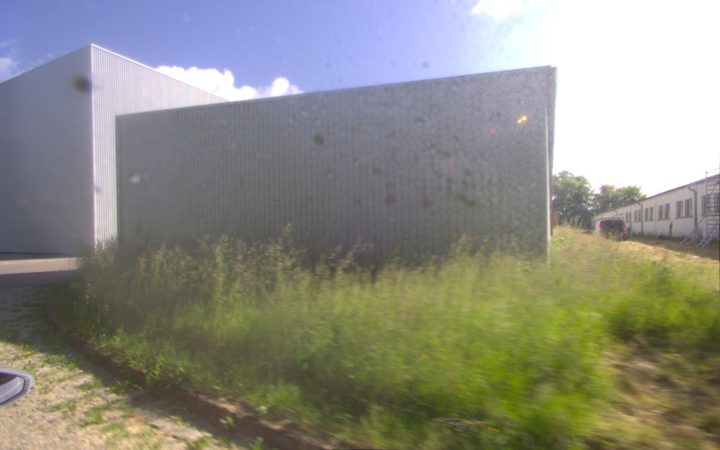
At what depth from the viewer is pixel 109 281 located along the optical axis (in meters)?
6.38

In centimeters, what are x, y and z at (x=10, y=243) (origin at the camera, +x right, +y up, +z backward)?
(-3072, -102, -3231)

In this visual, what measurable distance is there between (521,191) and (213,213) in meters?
8.89

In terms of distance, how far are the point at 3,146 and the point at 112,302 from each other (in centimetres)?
3926

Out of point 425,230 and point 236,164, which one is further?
point 236,164

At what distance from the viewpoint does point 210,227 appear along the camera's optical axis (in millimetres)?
11626

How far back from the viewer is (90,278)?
6.97m

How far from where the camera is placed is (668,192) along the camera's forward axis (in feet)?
109

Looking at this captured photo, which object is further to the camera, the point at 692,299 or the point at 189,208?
the point at 189,208

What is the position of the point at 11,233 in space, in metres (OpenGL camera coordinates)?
(-30.49, -0.09, -32.17)

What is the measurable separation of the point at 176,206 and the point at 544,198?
36.5ft

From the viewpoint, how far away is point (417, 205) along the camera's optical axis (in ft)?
28.1

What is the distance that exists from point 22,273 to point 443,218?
1641cm

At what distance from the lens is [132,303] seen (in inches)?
213

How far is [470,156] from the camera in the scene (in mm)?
7966

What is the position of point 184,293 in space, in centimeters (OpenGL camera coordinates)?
(-271, -90, -567)

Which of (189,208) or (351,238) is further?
(189,208)

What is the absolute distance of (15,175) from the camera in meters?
31.7

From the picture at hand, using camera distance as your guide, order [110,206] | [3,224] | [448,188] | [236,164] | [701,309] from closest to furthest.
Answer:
[701,309]
[448,188]
[236,164]
[110,206]
[3,224]

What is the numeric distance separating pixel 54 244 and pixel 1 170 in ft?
36.3

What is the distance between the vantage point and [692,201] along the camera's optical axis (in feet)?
95.1

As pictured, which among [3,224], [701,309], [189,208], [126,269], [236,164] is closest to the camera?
[701,309]

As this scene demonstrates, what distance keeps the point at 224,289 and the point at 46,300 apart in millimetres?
7025
